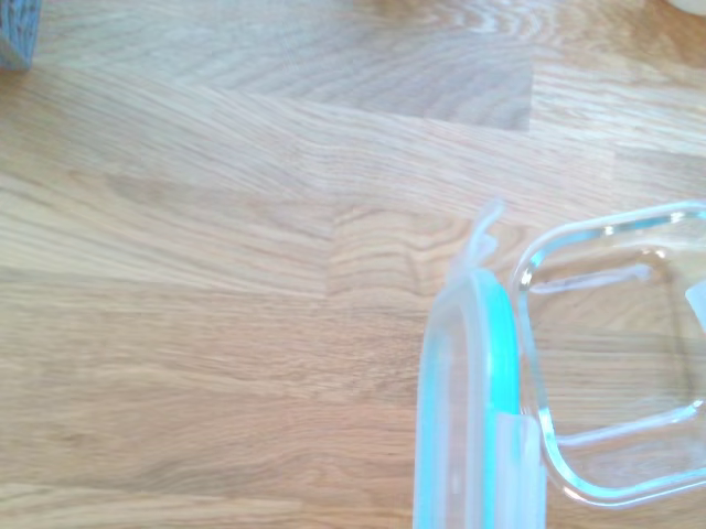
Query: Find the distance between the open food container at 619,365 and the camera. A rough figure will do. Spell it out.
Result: thirty-five centimetres
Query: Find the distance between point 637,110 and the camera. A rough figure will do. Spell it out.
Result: thirty-seven centimetres
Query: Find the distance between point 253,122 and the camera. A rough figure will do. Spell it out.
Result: thirty-four centimetres
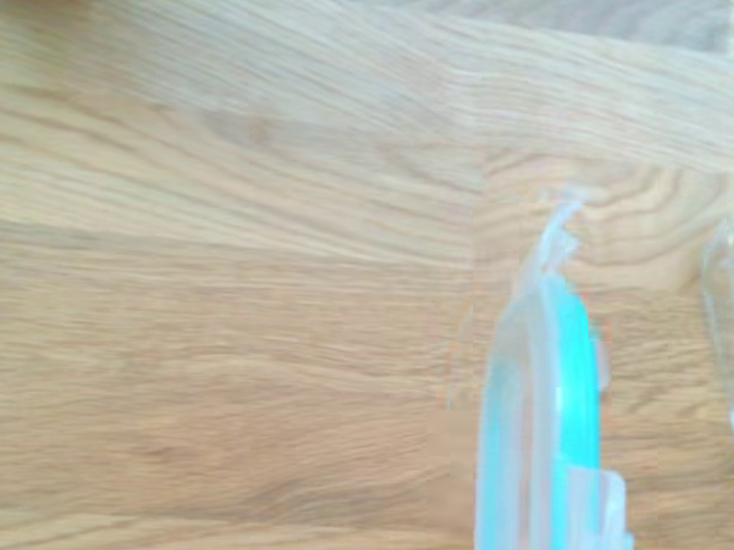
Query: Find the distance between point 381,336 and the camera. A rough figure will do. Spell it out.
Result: thirty-three centimetres
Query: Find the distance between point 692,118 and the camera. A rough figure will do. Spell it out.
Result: thirty-six centimetres
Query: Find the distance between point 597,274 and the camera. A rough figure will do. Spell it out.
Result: thirty-four centimetres
